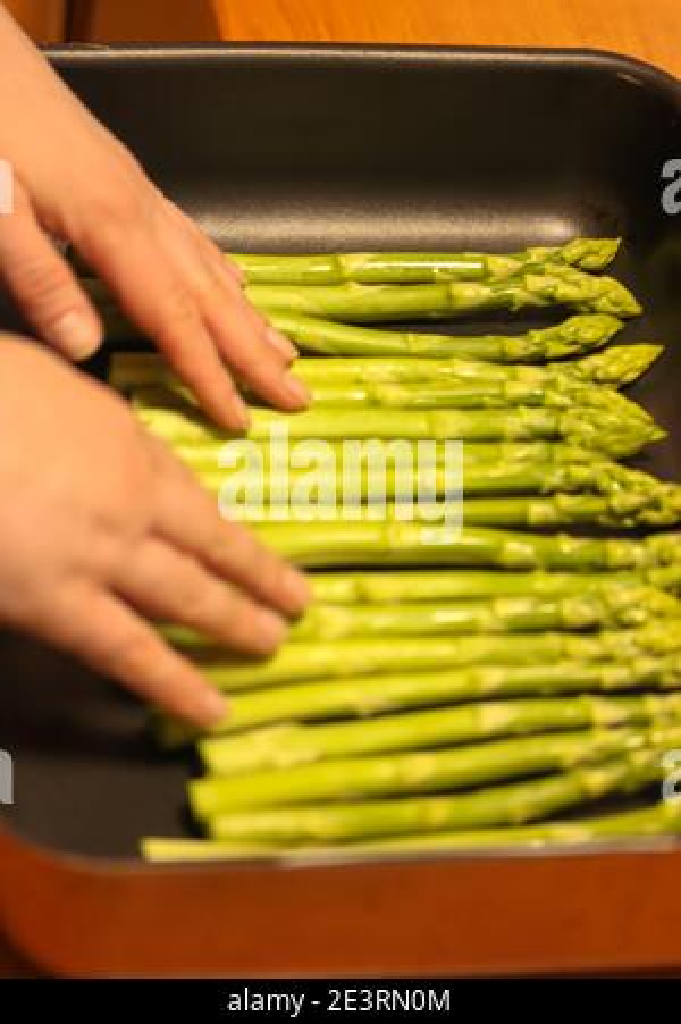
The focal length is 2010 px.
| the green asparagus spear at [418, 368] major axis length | 195mm |
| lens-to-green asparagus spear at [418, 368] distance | 711mm |
